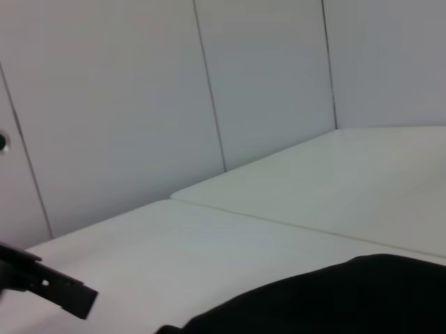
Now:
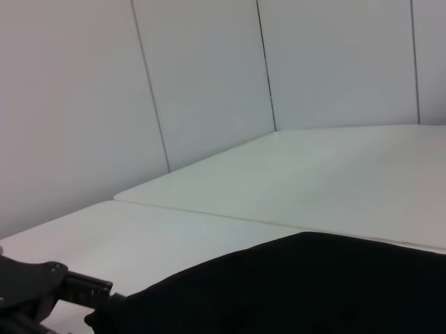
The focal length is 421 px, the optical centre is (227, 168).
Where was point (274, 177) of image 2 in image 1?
[337, 181]
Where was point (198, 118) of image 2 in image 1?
[256, 115]
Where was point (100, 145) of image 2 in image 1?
[157, 143]
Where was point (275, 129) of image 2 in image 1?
[336, 127]
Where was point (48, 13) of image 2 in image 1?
[109, 10]
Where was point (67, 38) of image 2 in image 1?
[127, 36]
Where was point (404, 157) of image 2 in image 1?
out of view
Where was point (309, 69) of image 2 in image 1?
[376, 63]
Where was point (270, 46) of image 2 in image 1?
[332, 39]
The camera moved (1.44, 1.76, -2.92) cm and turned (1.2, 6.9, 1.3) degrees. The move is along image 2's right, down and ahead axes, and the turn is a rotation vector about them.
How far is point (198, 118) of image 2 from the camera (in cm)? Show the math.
Same point in image 1: (256, 115)
Lens distortion: small
Without the rotation = (256, 115) rotated by (-1.2, -6.9, -1.3) degrees = (204, 124)
Shift in x = 204 - 198 = 6 px, too small to triangulate
Estimated depth ≈ 101.8 cm
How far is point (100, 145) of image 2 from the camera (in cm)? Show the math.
Same point in image 1: (157, 143)
Lens distortion: small
Without the rotation = (157, 143) rotated by (-1.2, -6.9, -1.3) degrees = (103, 153)
Shift in y = 153 - 145 = 8 px, too small to triangulate
Estimated depth ≈ 84.8 cm
